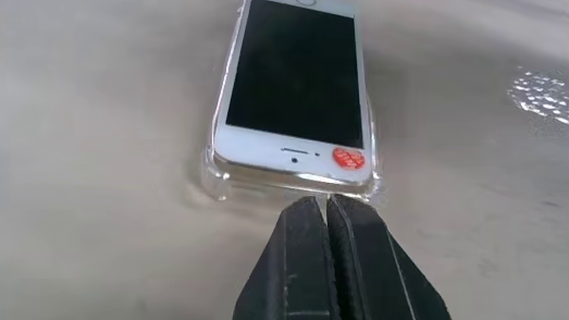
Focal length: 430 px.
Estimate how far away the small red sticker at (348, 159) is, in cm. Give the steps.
Physical span ≈ 1.1 cm
Endpoints: (332, 157), (364, 162)
Apparent span = √((364 − 332)² + (162 − 157)²) = 32 px
Depth = focal length × physical span ÷ apparent span = 430 × 1.1 ÷ 32 = 14.8 cm
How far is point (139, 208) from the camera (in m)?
0.12
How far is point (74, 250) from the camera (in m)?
0.11
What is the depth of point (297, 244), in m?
0.07
